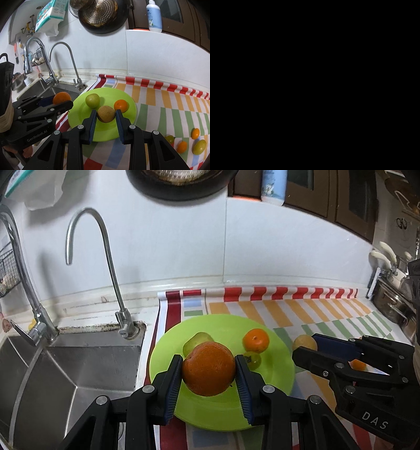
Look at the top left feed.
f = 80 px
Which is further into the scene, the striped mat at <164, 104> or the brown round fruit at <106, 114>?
the striped mat
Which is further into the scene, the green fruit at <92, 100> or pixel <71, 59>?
pixel <71, 59>
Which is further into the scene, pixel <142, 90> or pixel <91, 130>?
pixel <142, 90>
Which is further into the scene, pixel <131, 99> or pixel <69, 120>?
pixel <131, 99>
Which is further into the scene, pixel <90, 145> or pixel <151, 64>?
pixel <151, 64>
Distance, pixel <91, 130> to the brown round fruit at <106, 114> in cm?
3.9 cm
